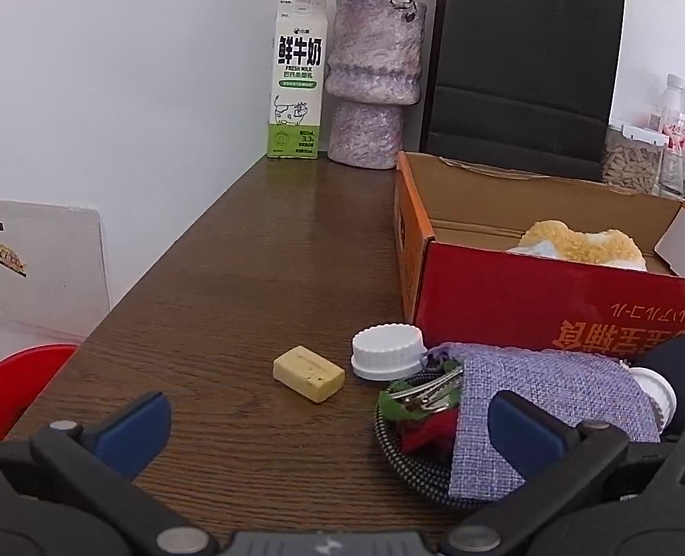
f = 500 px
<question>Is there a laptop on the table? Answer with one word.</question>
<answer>No</answer>
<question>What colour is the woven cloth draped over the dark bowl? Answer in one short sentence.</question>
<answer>The cloth is a greyish purple.</answer>
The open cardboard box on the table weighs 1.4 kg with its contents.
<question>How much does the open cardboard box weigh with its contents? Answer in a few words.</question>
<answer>1.4 kg</answer>
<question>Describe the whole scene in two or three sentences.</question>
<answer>A dark wooden table stands against a pale wall, with a tall carton and a marbled, purplish-grey object at its far end. An open cardboard box with a red side sits on the right, holding something fluffy and tan. Nearer the gripper are a small pale yellow block, a white ridged lid, and a dark bowl partly covered by a cloth.</answer>
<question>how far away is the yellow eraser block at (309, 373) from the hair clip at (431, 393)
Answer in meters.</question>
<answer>0.066 m</answer>
